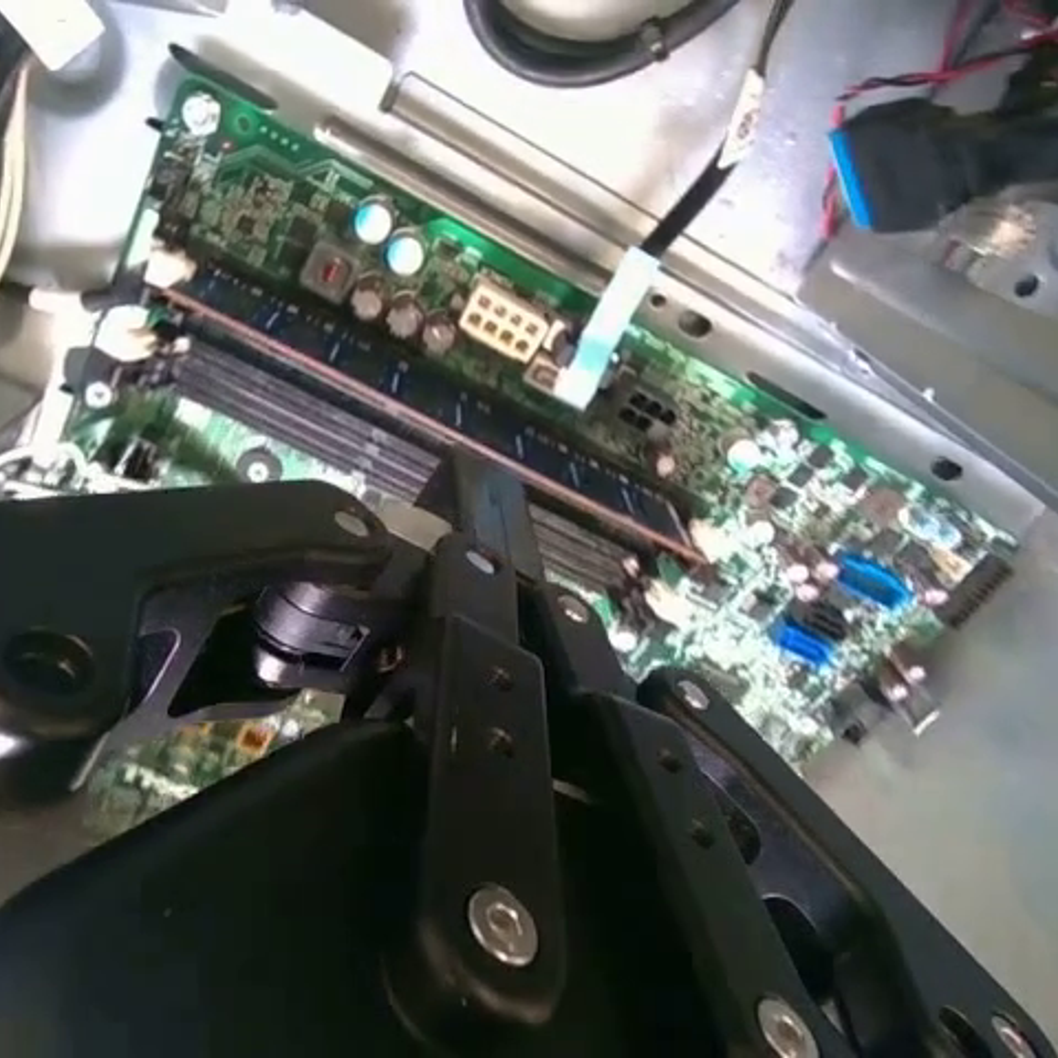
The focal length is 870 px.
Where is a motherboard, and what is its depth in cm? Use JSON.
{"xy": [340, 331], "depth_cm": 19.8}
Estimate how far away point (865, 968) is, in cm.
8.5
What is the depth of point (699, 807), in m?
0.085
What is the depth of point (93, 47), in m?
0.192
